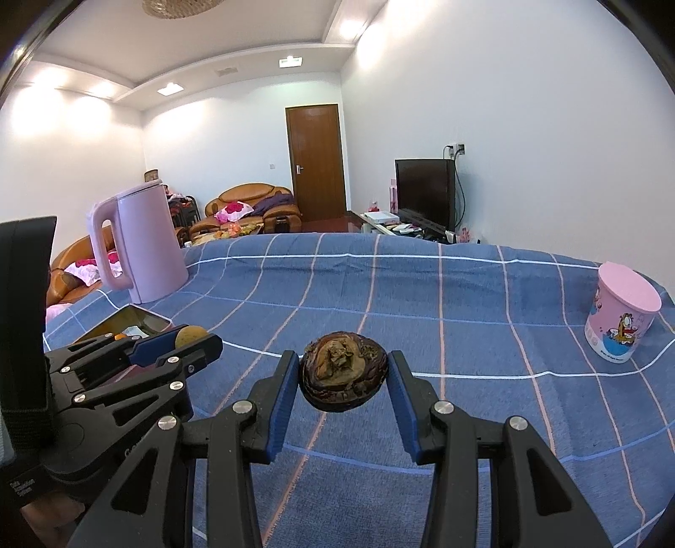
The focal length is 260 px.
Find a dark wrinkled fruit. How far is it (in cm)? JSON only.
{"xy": [343, 376], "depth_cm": 10.5}
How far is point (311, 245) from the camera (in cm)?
39.3
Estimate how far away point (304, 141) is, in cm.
376.0
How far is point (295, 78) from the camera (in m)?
3.218
